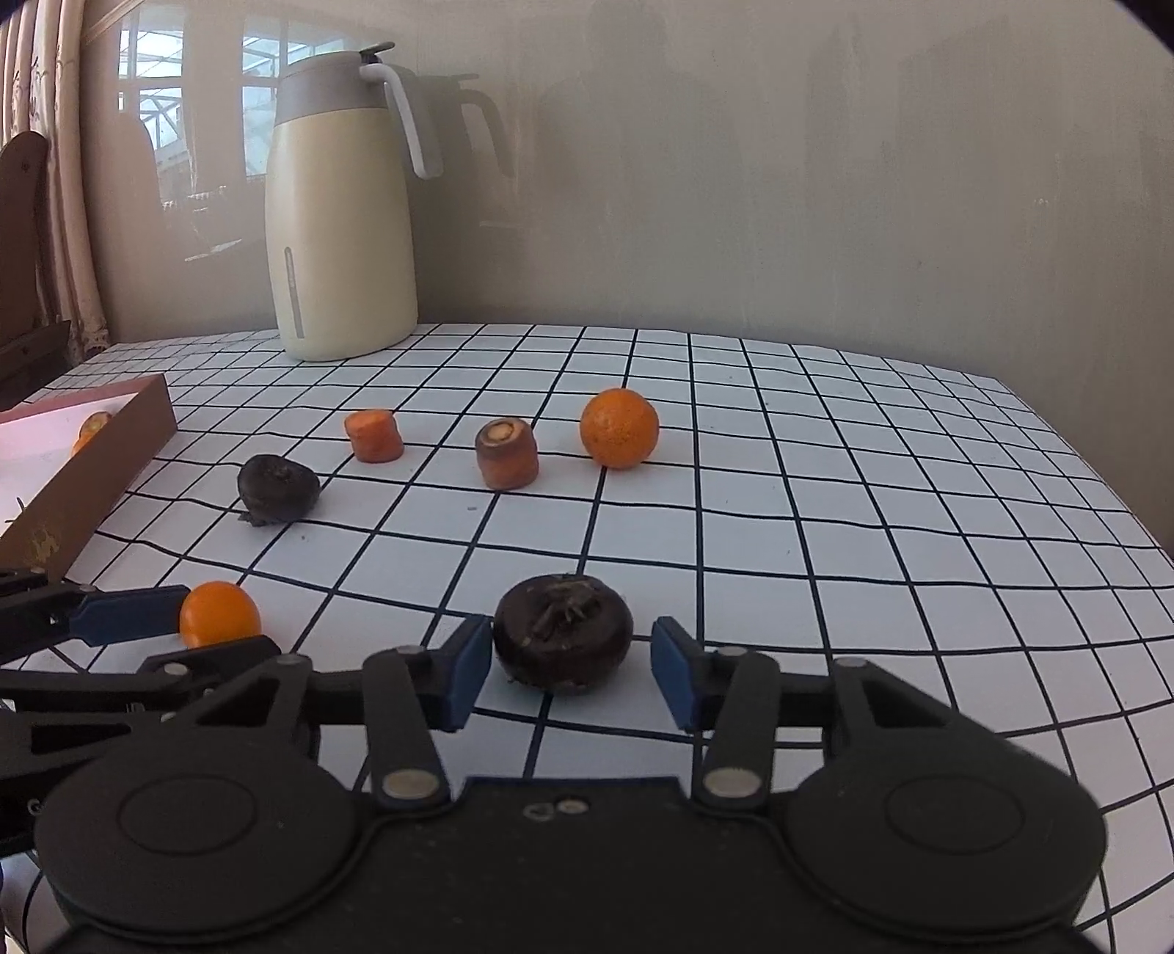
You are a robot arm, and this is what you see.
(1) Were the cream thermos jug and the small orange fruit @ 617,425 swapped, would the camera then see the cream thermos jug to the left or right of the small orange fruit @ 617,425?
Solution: right
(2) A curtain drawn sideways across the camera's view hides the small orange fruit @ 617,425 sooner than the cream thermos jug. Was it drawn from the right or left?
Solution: right
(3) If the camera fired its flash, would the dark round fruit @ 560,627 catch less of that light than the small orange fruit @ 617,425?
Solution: no
